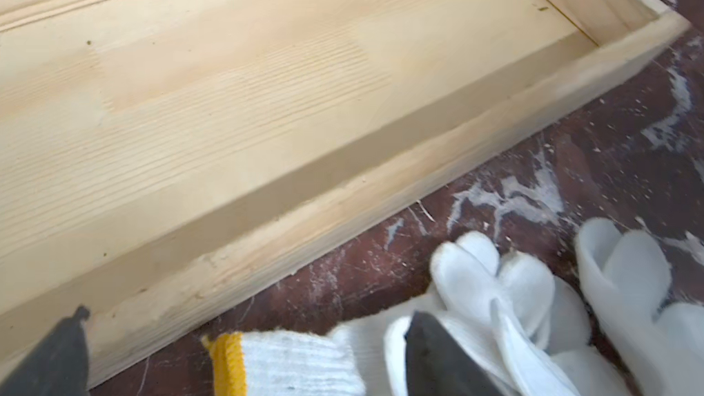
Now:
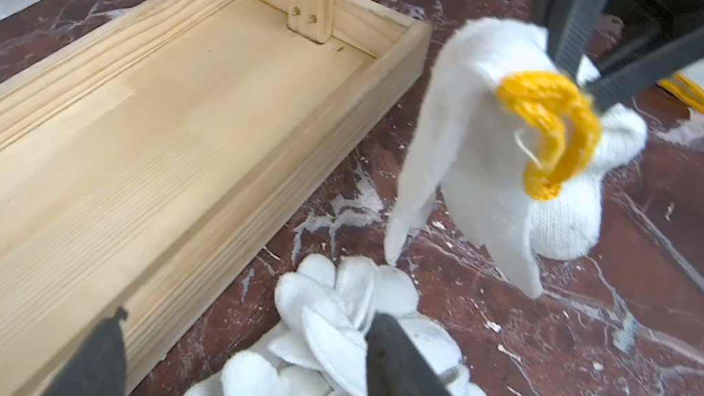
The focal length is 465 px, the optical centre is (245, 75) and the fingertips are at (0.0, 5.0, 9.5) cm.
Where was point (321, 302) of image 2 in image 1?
[494, 294]
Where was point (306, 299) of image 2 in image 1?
[473, 283]
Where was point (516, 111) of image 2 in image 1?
out of view
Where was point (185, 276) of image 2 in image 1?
[358, 209]
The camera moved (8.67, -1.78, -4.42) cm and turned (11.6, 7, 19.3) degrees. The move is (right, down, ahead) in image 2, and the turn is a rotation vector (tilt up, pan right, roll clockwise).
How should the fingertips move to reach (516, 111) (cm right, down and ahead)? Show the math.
Same point in image 1: out of view, so can't triangulate
Depth ≈ 12.5 cm
Right of the camera = (x - centre x) × depth / focal length = (516 - 245) × 12.5 / 465 = 7.3 cm
Down from the camera = (y - centre y) × depth / focal length = (111 - 75) × 12.5 / 465 = 1.0 cm
Offset = (right, down, depth) - fingertips = (7.3, 1.0, 12.5) - (0.0, 5.0, 9.5) = (7.3, -4.0, 3.0) cm
If I closed now, would that point be between the fingertips? no
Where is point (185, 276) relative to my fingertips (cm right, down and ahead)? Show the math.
Same point in image 1: (358, 209)
Lens distortion: small
With the camera's turn undone = (358, 209) rotated by (-11.6, -7, -19.3) degrees = (362, 272)
Shift in x = 362 - 185 = 177 px
Pixels from centre = 362 - 245 = 117 px
Depth = (focal length × move right - pixels from centre × move ahead) / shift = (465 × 8.67 - 117 × (-4.42)) / 177 = (4031.55 - (-517.14)) / 177 = 4548.69 / 177 = 25.7 cm
Right of the camera ≈ -3.3 cm
Down from the camera ≈ 10.4 cm
Offset = (right, down, depth) - fingertips = (-3.3, 10.4, 25.7) - (0.0, 5.0, 9.5) = (-3.3, 5.4, 16.2) cm
If I closed now, would that point be between the fingertips? no
